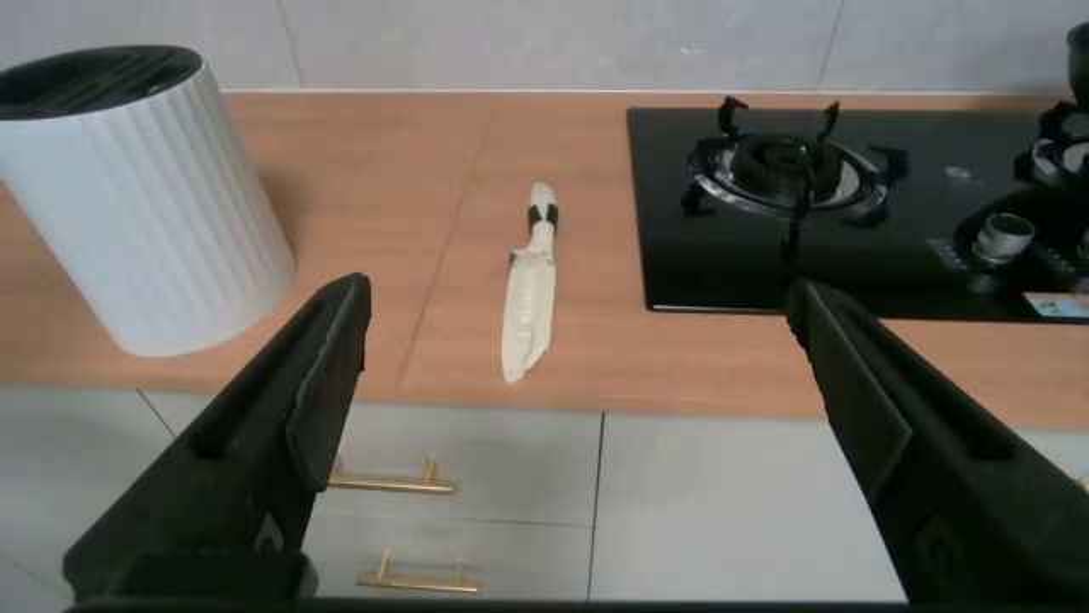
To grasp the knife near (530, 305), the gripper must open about 1.7 in.
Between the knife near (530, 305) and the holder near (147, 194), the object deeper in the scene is the knife.
